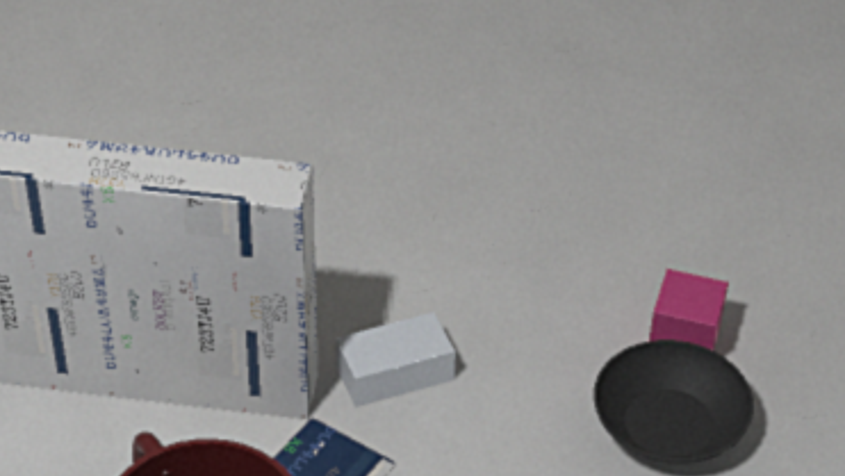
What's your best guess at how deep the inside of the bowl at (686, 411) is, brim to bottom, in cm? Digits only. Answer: 1.9
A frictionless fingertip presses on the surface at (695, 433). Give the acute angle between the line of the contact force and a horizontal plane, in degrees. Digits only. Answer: 89
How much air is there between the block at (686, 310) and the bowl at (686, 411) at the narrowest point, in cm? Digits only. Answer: 0.5
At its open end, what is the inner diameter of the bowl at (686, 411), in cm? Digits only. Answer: 7.8
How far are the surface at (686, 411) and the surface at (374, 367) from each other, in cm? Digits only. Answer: 16.4
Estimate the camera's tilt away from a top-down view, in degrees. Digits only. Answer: 45
